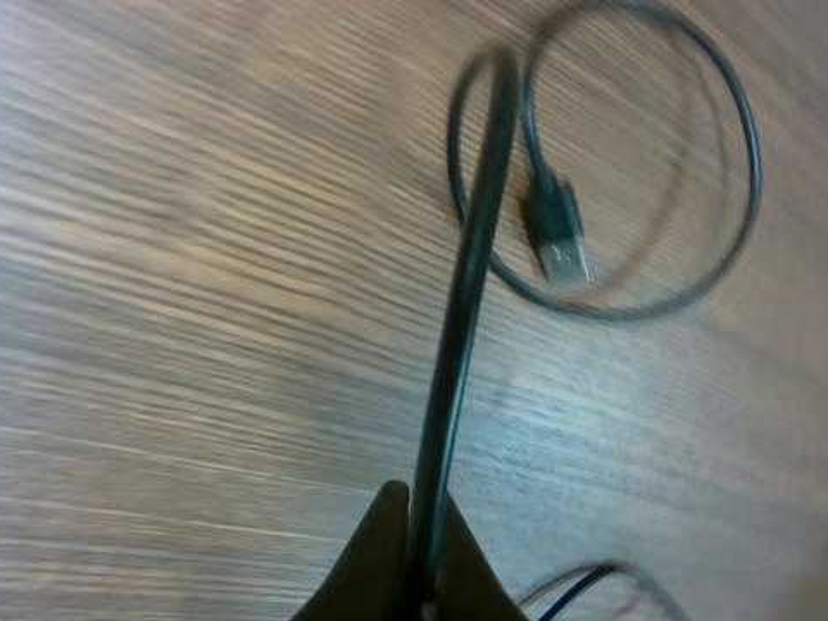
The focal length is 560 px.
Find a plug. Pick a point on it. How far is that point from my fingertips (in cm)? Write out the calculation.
Where the fingertips would meet: pixel (414, 509), depth ≈ 9.5 cm
Plug: pixel (551, 214), depth ≈ 16.6 cm
Forward = object depth - fingertip depth = 16.6 - 9.5 = 7.1 cm
Right of the fingertips ≈ 4.0 cm
Down from the fingertips ≈ -6.2 cm
Distance = √(forward² + right² + down²) = √(7.1² + 4.0² + (-6.2)²) = 10.2 cm
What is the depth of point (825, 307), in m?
0.25
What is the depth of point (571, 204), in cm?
16.9
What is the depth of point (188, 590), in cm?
13.8
